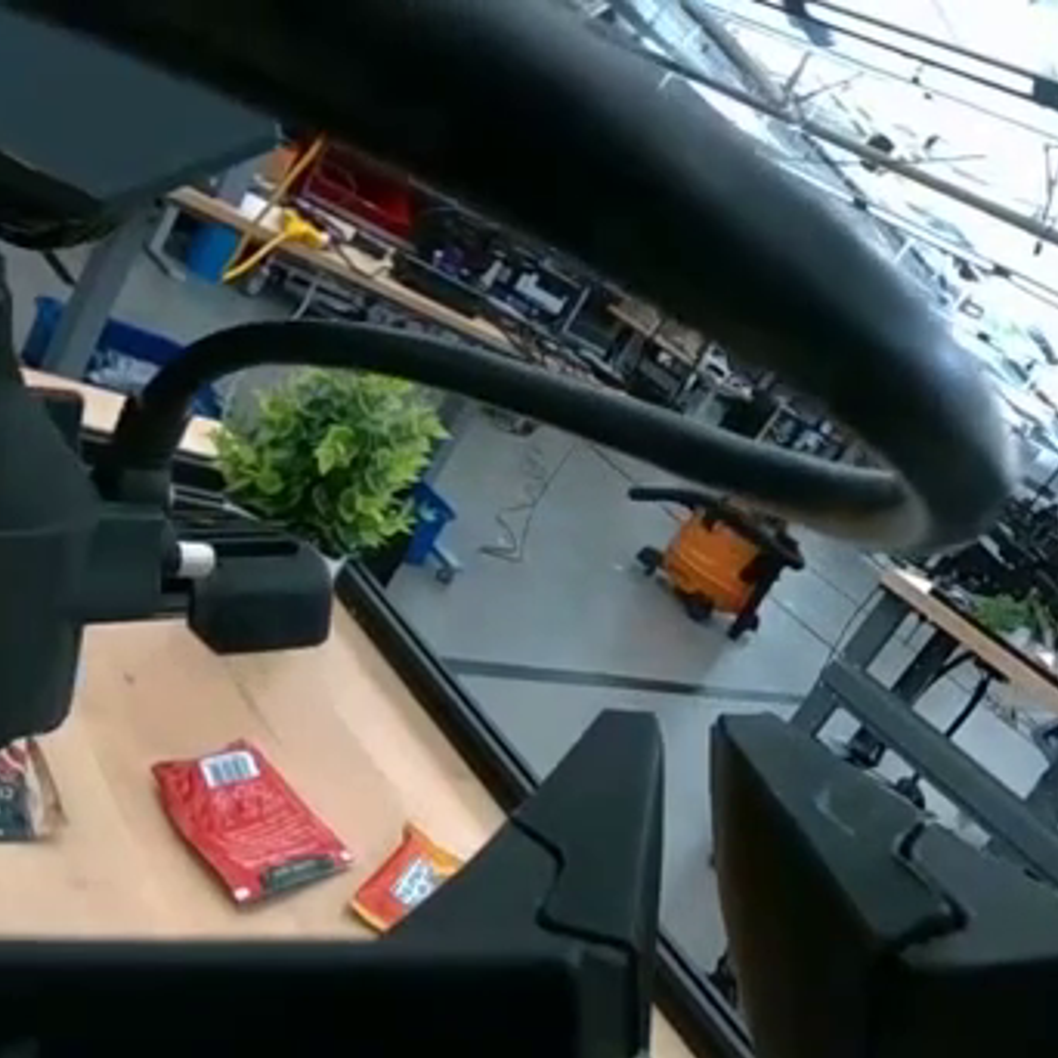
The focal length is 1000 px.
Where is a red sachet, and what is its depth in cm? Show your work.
Pixel: (261, 839)
Edges: (198, 759), (299, 885)
Span in pixels = sqrt((299 - 198)^2 + (885 - 759)^2) = 161 px
Real span: about 6.6 cm
Distance = focal length * real span / span in pixels = 1000 * 6.6 / 161 = 41.0 cm
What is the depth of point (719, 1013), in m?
0.46
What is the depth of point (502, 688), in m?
2.67
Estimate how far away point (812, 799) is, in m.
0.08
